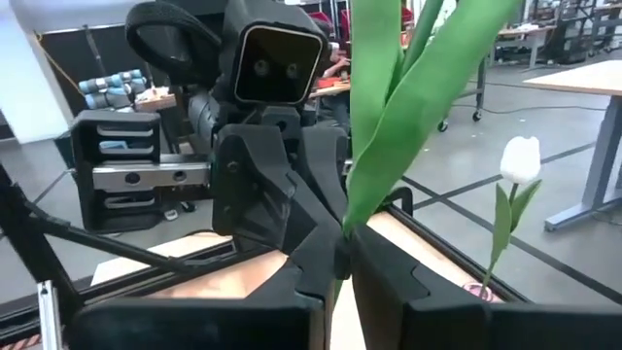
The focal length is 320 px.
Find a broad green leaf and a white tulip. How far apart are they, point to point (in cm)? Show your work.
Broad green leaf: at (434, 81), depth ~ 8.3 cm
White tulip: at (521, 152), depth ~ 32.3 cm
Offset in the image plane ~ 18.4 cm
Depth offset = 32.3 - 8.3 = 24.0 cm
Straight-line distance = sqrt(offset in the image plane**2 + depth offset**2) = sqrt(18.4**2 + 24.0**2) = 30.2 cm
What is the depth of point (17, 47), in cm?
421.5
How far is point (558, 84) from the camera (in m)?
1.640
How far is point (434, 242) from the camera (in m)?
0.671
